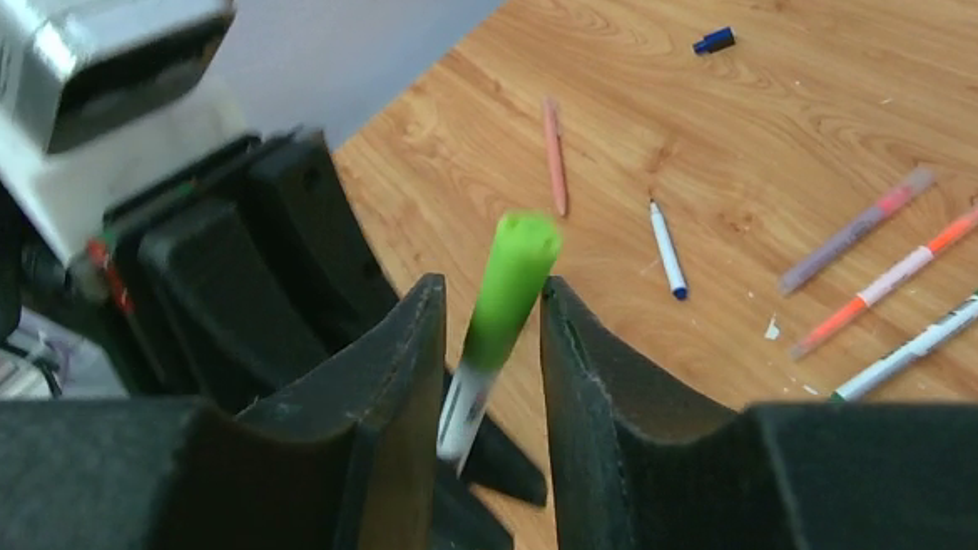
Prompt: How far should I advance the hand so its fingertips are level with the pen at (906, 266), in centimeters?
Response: approximately 13.3 centimeters

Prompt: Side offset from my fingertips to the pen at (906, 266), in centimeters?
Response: 24.4 centimeters to the right

